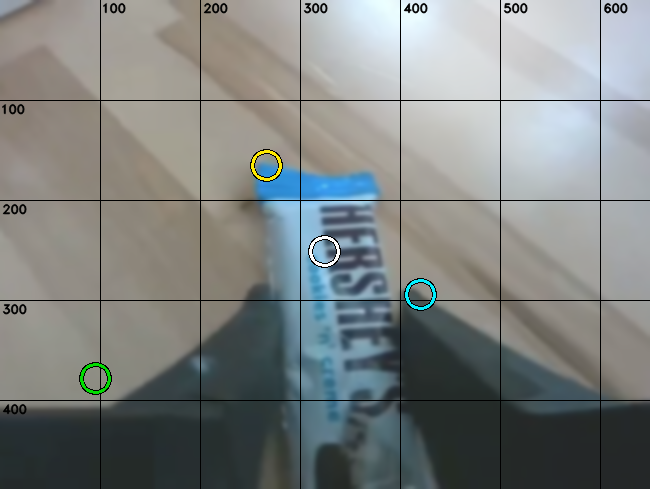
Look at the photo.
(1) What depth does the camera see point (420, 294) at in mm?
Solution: 107 millimetres.
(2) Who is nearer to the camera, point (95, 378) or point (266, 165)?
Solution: Point (95, 378).
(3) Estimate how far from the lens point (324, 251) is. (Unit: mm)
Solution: 96 millimetres.
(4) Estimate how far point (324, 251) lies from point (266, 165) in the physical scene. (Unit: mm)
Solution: 30 millimetres.
